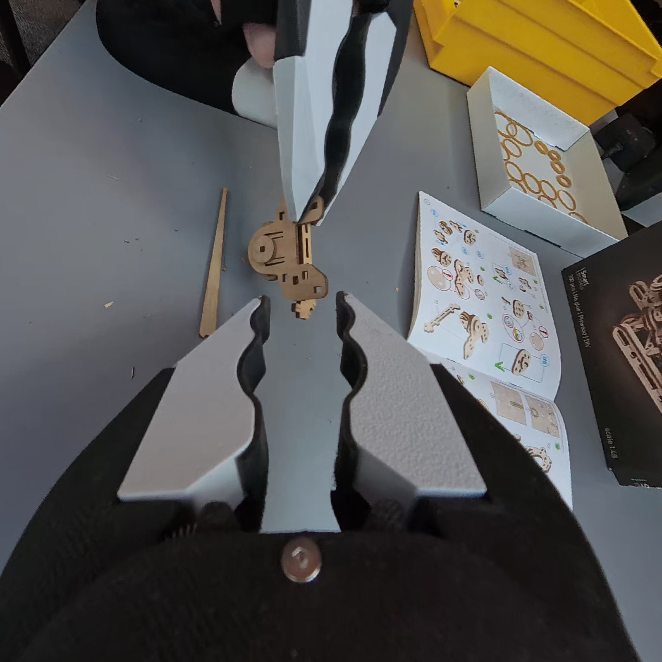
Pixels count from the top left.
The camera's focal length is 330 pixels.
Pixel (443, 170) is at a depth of 33.0 centimetres.
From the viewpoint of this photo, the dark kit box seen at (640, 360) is 27.8 centimetres away.
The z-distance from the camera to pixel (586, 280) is 33.1 centimetres.
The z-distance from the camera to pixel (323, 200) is 17.4 centimetres.
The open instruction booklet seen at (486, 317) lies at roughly 26.5 centimetres from the camera.
